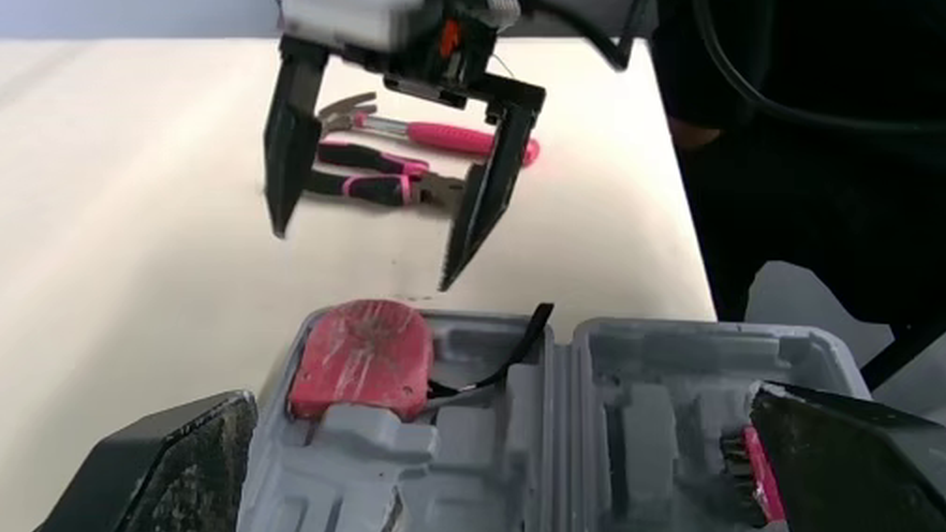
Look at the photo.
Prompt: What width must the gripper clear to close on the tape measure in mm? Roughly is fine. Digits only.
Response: 54

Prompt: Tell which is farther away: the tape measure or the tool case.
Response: tape measure

